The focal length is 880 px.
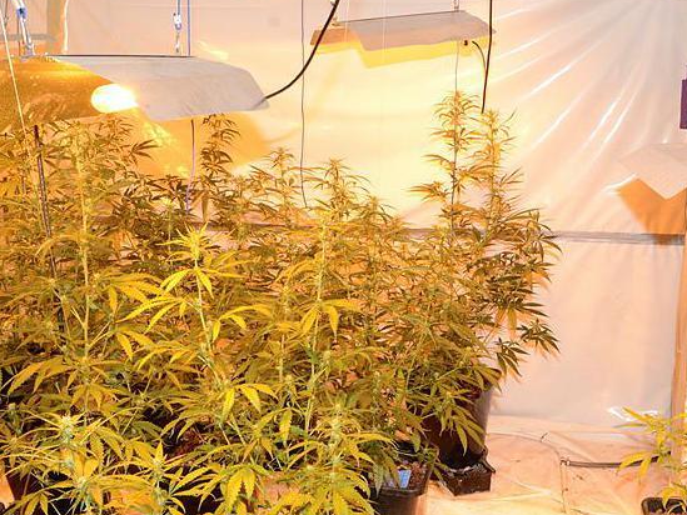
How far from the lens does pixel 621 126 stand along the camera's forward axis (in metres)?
3.72

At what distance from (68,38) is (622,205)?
264 cm

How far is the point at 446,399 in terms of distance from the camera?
247cm

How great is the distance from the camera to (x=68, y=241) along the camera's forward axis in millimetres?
2466

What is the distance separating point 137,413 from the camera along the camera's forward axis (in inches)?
85.0

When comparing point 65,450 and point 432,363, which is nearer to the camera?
point 65,450

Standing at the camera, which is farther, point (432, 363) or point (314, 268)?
point (432, 363)

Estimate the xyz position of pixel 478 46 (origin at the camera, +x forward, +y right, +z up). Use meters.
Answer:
(3.55, 0.55, 0.85)

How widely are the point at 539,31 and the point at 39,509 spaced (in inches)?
105

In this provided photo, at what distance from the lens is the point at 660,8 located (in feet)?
11.8

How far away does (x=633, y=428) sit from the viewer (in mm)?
3899

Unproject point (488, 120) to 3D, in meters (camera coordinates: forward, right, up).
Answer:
(3.60, 0.60, 0.56)

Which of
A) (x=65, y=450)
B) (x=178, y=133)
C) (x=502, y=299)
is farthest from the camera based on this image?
(x=178, y=133)

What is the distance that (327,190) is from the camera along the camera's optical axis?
3.79 metres

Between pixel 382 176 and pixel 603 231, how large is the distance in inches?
39.5

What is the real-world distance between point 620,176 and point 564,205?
263 mm

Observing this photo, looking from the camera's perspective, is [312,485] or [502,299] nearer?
[312,485]

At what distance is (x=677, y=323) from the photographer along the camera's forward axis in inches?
146

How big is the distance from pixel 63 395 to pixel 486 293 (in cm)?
135

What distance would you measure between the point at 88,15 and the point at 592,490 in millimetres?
3038

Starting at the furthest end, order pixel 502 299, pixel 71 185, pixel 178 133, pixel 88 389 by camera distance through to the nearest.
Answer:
1. pixel 178 133
2. pixel 502 299
3. pixel 71 185
4. pixel 88 389

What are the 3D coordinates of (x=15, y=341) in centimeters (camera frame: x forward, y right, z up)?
(259, -95, -24)

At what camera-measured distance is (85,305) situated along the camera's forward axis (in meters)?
2.17
